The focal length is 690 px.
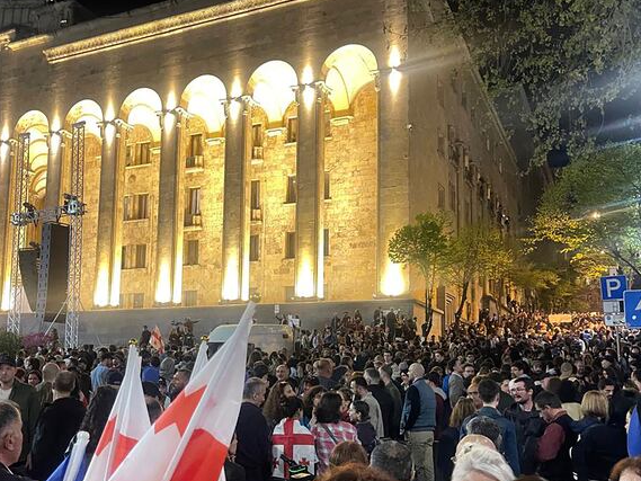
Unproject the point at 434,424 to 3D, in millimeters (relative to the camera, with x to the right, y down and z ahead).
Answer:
(1479, 2393, 9030)

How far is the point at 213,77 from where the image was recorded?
3524 cm

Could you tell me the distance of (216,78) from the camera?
3518cm

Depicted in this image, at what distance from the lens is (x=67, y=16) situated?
1618 inches

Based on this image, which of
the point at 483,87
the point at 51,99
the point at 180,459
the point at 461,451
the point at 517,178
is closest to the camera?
the point at 180,459

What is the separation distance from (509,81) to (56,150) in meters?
34.4

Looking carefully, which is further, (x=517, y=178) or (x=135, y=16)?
(x=517, y=178)

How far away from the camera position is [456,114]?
136 feet

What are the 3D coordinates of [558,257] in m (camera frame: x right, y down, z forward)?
(24.66, 1.82, 73.76)

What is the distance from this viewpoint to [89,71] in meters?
38.1

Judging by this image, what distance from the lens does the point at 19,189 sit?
38.5 meters

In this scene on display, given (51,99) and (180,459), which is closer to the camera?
(180,459)

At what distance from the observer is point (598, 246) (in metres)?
33.1

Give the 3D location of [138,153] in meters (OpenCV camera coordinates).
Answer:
(-10.43, -4.95, 39.45)

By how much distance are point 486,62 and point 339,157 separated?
86.1 ft

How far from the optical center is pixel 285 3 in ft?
111

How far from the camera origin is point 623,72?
7790mm

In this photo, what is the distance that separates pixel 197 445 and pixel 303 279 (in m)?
28.8

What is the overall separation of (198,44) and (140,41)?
3.69m

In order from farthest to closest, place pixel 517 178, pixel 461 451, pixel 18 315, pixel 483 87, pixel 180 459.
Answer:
pixel 517 178 > pixel 18 315 > pixel 483 87 > pixel 461 451 > pixel 180 459

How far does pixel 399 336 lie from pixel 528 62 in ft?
55.1

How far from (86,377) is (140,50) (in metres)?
29.4
